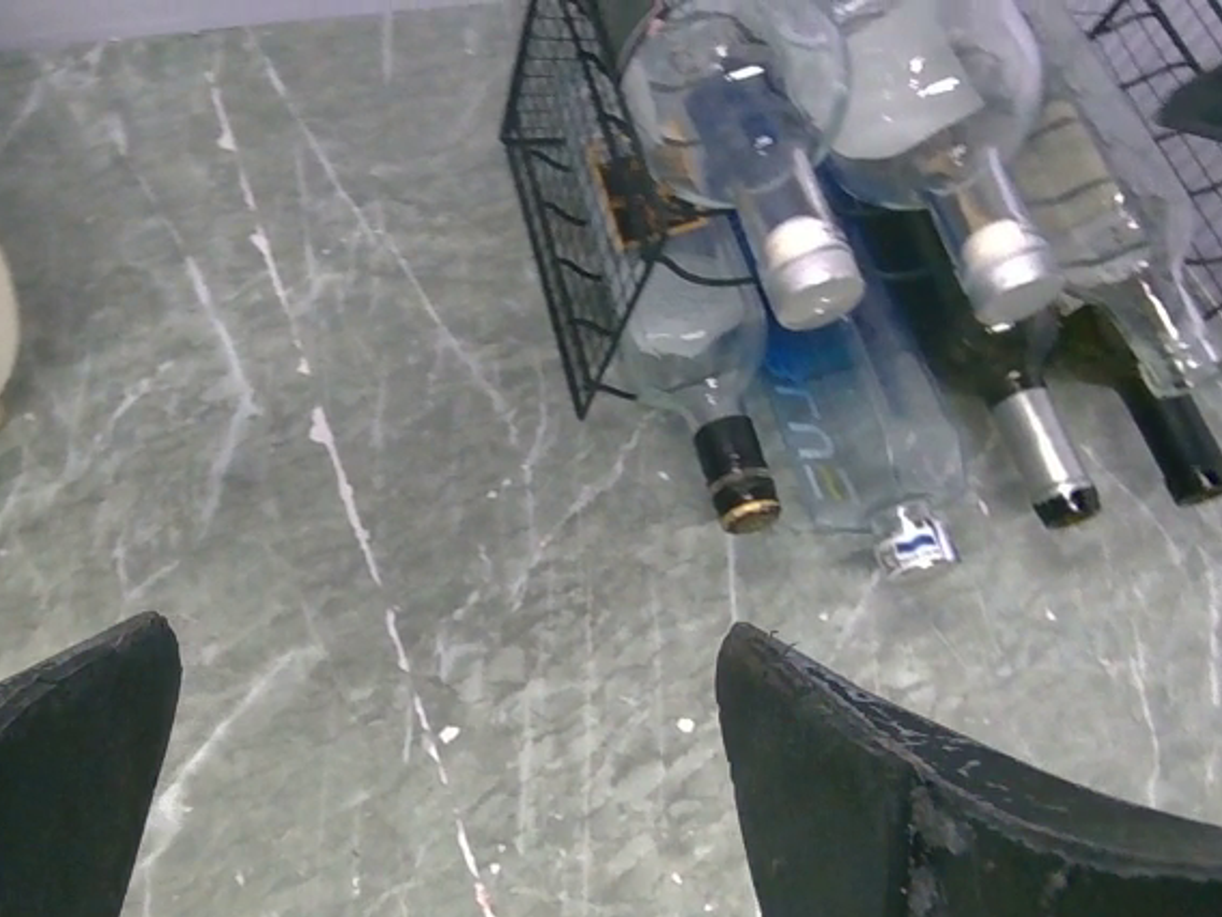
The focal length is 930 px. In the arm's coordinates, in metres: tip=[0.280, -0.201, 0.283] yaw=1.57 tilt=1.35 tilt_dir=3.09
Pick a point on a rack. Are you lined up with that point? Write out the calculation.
Rack: at (603, 214)
Spot straight below the gripper: (343, 845)
Error right in the picture: about 0.090 m
Error up in the picture: about 0.258 m
Picture right, in the arm's axes = (cos(yaw), sin(yaw)) = (cos(1.57), sin(1.57)) = (0.001, 1.000)
Picture up, in the arm's axes = (-sin(yaw), cos(yaw)) = (-1.000, 0.001)
Move = error right * picture right + error up * picture up = 0.090 * (0.001, 1.000) + 0.258 * (-1.000, 0.001) = (-0.258, 0.090) m
New position = tip + move = (0.280, -0.201) + (-0.258, 0.090) = (0.022, -0.111) m
Distance to move = sqrt((-0.258)^2 + 0.090^2) = 0.273 m
Lined up (within 0.02 m)? 0.273 >= 0.02, so no
